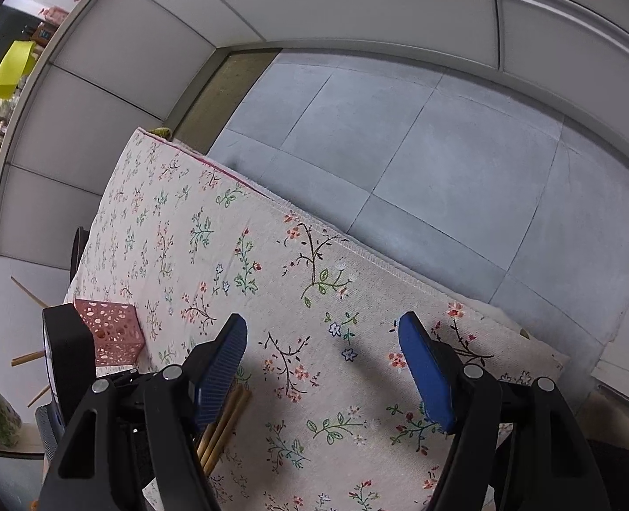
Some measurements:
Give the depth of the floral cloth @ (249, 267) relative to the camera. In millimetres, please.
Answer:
213mm
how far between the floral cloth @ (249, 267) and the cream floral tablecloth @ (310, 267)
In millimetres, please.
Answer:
58mm
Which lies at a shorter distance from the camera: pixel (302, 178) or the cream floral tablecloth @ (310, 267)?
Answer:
the cream floral tablecloth @ (310, 267)
